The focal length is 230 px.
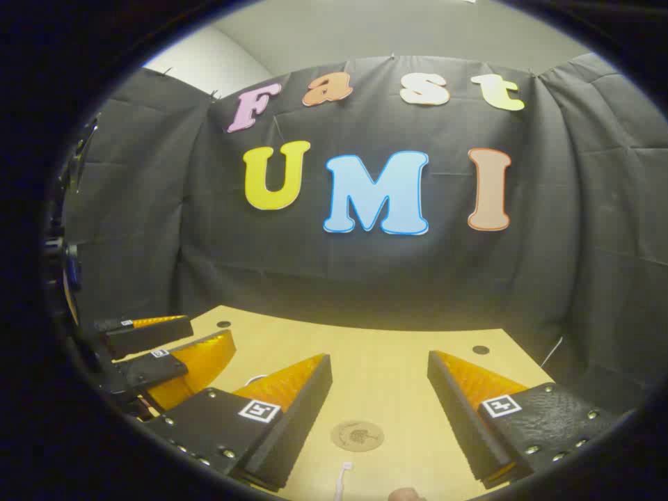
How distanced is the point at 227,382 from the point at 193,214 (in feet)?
2.868

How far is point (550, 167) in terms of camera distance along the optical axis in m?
0.429

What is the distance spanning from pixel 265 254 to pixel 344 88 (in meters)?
0.824

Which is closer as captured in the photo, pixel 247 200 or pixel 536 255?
pixel 536 255

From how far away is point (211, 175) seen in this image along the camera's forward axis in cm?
89.0

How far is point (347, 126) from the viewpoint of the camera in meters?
0.698

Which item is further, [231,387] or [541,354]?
[541,354]

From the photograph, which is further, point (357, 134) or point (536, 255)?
point (357, 134)

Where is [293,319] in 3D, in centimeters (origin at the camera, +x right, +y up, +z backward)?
(-16.6, -30.2, -83.0)

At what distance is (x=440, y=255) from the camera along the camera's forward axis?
2.006 ft

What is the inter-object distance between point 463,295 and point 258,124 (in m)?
1.130

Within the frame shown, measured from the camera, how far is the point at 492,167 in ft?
1.678

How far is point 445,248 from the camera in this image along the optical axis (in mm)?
602

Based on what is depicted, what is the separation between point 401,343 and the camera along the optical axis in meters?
0.564

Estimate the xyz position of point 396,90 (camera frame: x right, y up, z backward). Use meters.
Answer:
(0.193, 0.701, -0.617)

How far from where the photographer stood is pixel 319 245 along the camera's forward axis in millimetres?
764

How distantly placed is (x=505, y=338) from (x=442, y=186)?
0.582m

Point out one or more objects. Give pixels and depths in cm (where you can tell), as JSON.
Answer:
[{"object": "desktop", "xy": [385, 348], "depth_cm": 54.6}, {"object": "coaster", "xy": [358, 435]}, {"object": "toothbrush", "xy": [344, 479]}]
